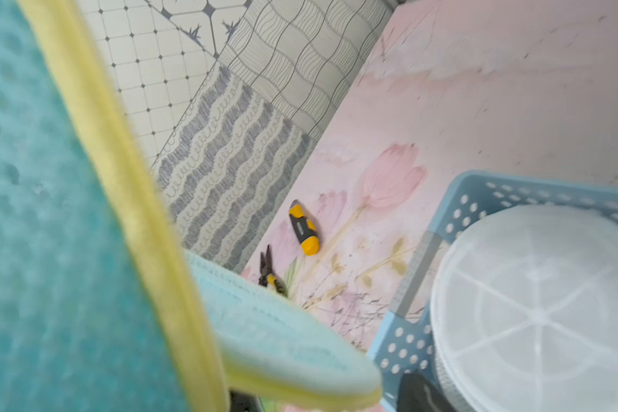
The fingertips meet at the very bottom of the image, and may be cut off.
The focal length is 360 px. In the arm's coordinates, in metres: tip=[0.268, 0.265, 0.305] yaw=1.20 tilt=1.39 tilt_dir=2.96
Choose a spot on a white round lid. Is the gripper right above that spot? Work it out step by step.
White round lid: at (558, 319)
Spot straight below the gripper: (282, 395)
Gap right in the picture ≈ 0.037 m
Gap up in the picture ≈ 0.107 m
Picture right, in the arm's axes = (cos(yaw), sin(yaw)) = (cos(1.20), sin(1.20)) = (0.362, 0.932)
Picture up, in the arm's axes = (-sin(yaw), cos(yaw)) = (-0.932, 0.362)
Move = gap right × picture right + gap up × picture up = 0.037 × (0.362, 0.932) + 0.107 × (-0.932, 0.362) = (-0.086, 0.073) m
New position = tip + move = (0.268, 0.265) + (-0.086, 0.073) = (0.182, 0.338) m
Distance to move = √((-0.086)² + 0.073²) = 0.113 m
Lined up (within 0.02 m)? 0.113 ≥ 0.02, so no
